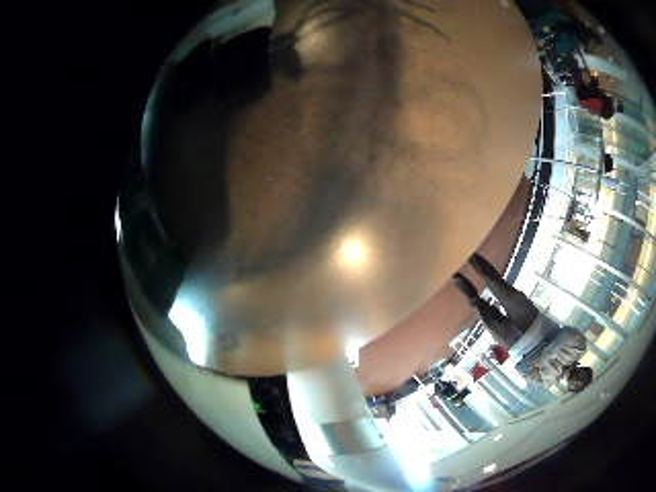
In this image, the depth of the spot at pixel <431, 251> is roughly 7.1 centimetres.
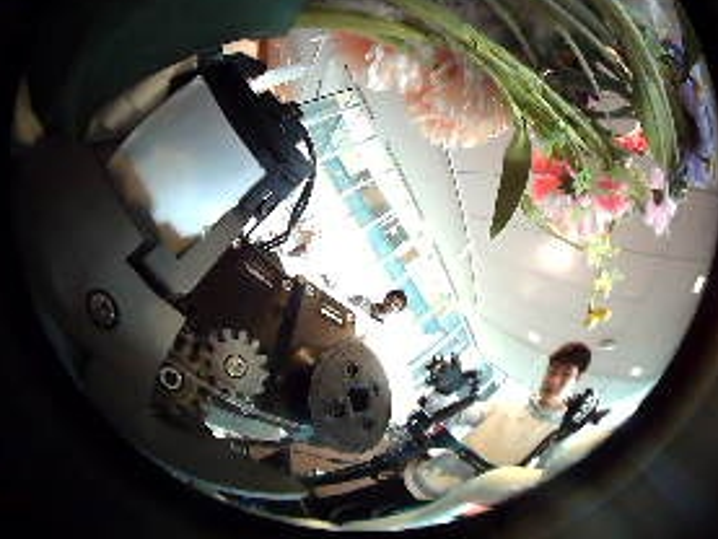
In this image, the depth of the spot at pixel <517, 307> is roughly 240.6 centimetres.
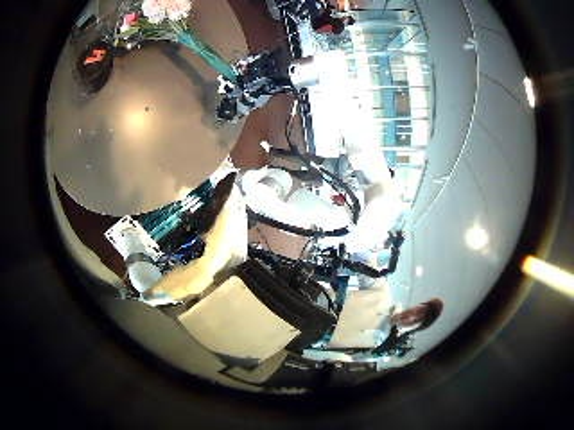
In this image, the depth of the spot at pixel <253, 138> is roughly 180.7 centimetres.
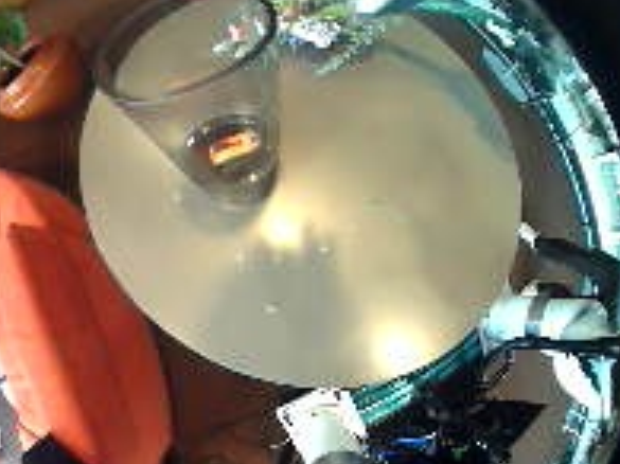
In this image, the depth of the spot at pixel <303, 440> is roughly 32.4 centimetres.
